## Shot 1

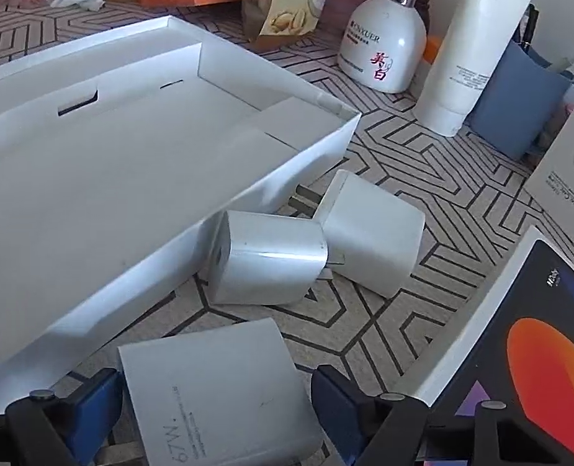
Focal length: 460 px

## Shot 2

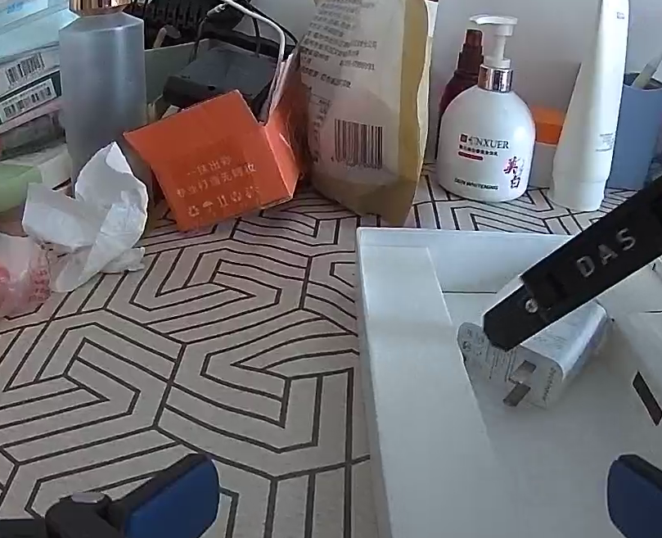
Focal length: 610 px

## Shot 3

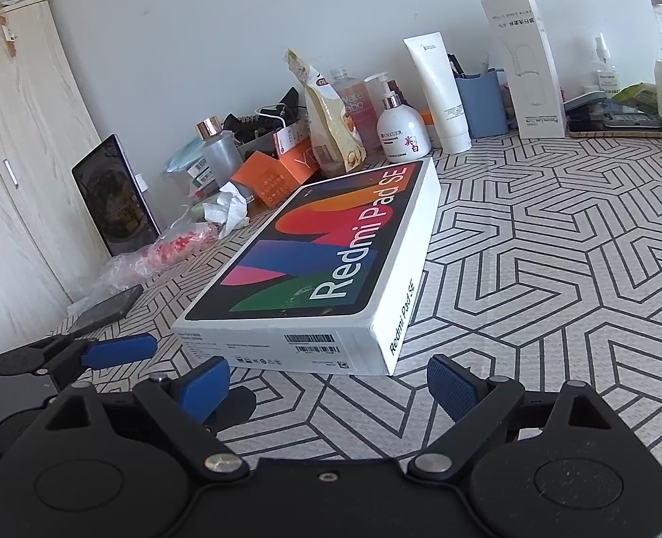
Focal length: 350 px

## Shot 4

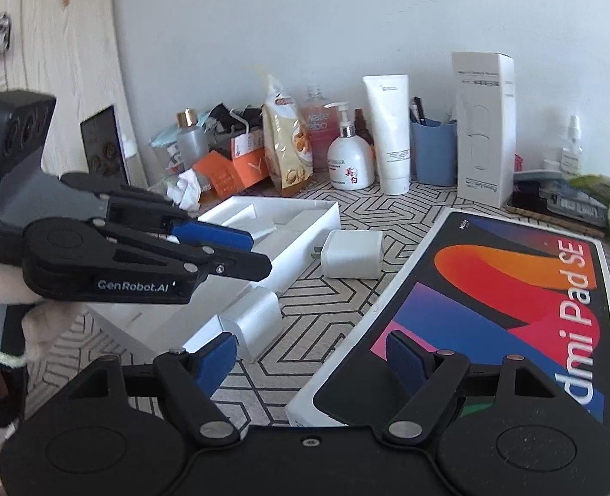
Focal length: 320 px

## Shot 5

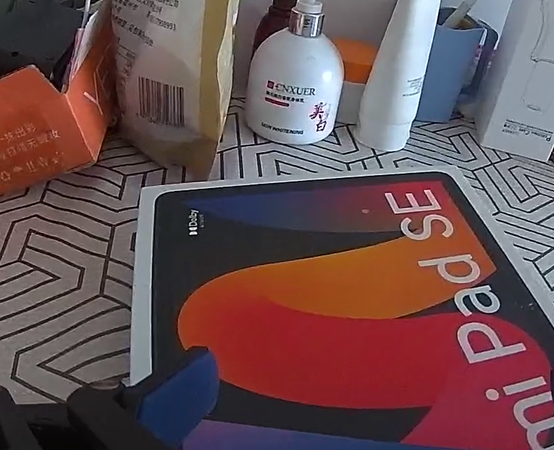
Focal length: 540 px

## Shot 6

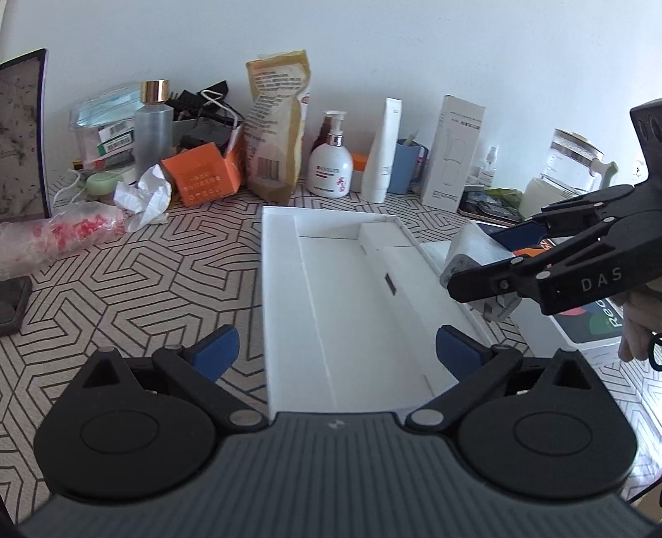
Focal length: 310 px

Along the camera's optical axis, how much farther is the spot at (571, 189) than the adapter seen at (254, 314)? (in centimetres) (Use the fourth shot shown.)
12.7 cm
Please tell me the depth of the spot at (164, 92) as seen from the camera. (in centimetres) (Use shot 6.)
31.5 cm
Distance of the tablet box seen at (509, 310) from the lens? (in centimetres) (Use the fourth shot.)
17.2 cm
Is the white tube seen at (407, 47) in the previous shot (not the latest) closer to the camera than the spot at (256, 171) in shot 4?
Yes
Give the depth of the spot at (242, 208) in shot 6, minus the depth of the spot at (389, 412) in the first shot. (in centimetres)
32.9 cm
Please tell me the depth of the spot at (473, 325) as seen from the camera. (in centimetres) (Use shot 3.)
20.5 cm
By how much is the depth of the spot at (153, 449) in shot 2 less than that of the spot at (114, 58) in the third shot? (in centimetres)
52.5 cm
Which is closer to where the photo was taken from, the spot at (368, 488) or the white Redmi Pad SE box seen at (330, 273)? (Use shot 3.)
The spot at (368, 488)
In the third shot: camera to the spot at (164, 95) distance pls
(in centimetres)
78.5 cm
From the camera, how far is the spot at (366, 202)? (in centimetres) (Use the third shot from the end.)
46.4 cm
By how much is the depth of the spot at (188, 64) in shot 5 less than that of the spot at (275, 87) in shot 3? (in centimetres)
35.0 cm
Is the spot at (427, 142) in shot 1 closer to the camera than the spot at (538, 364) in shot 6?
No
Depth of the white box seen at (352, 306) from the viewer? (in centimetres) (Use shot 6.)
28.5 cm
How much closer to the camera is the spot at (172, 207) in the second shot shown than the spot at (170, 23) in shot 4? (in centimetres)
32.6 cm
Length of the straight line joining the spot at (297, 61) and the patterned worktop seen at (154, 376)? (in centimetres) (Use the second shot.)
27.6 cm
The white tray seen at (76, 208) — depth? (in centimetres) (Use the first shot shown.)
17.7 cm
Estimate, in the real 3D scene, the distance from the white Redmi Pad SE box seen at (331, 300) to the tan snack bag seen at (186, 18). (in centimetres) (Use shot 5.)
19.9 cm
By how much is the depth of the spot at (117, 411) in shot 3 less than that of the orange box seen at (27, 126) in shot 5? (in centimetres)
23.2 cm
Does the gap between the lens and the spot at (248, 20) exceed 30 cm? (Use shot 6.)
Yes
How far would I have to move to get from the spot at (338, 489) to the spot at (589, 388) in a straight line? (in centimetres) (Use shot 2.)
13.0 cm
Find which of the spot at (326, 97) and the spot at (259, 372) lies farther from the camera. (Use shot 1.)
The spot at (326, 97)
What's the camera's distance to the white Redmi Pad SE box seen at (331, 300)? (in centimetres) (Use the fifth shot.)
19.8 cm
